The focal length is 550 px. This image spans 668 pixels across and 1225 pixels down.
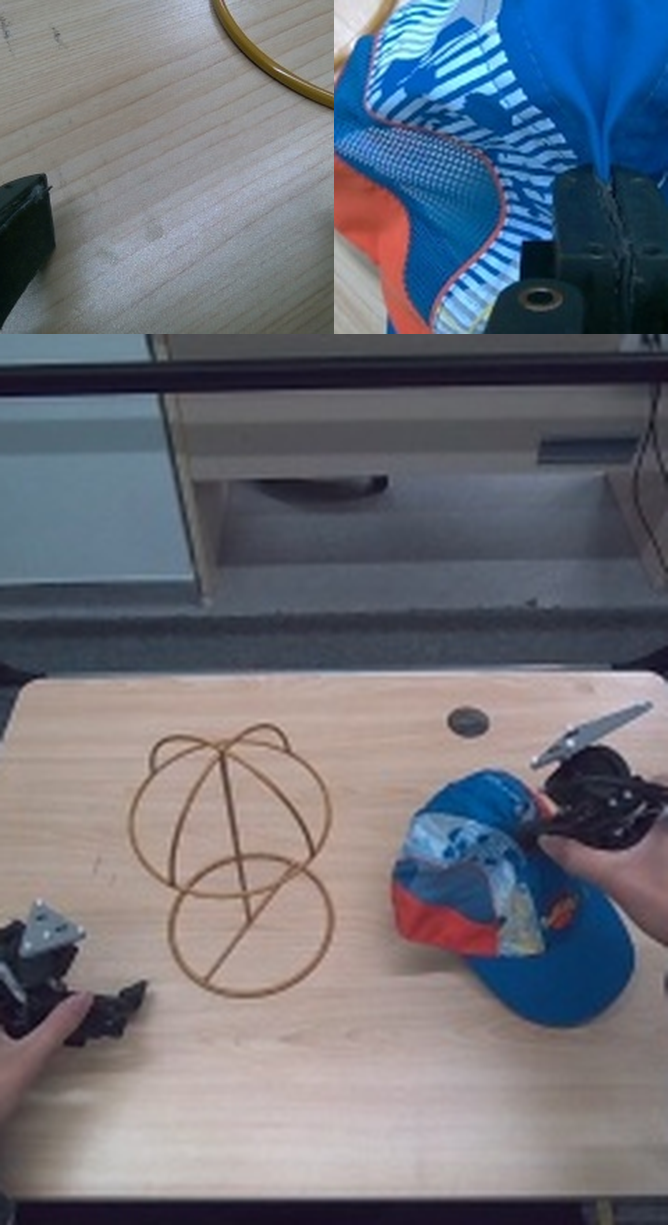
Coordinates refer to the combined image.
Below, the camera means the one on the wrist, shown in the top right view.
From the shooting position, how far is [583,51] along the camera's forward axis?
128 millimetres

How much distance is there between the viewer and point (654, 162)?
0.436ft

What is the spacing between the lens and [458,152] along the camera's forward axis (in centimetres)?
14.6

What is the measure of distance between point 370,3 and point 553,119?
198 millimetres

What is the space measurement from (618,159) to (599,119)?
1.3 centimetres

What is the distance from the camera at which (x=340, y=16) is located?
0.289 meters

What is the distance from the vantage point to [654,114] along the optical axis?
0.125 meters

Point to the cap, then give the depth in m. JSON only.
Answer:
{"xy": [614, 64], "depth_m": 0.126}

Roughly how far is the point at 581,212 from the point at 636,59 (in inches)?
1.85

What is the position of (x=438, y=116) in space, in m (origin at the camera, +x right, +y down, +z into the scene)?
(-0.015, -0.013, 0.140)

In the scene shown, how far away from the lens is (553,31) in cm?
12.7

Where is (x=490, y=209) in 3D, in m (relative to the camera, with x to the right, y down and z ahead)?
(-0.002, 0.012, 0.150)

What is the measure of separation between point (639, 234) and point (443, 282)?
8.6 cm

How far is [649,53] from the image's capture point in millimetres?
122

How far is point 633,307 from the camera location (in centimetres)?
7.8
